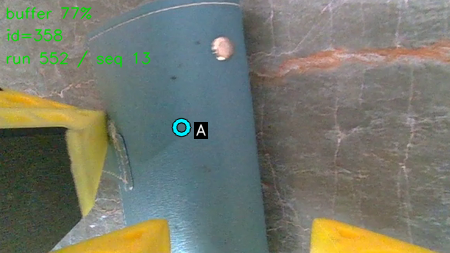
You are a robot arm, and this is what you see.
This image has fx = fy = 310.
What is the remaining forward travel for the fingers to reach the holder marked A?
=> 14 millimeters
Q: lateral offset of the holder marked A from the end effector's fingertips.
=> left: 18 millimeters
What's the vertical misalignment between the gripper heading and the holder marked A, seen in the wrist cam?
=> up: 29 millimeters
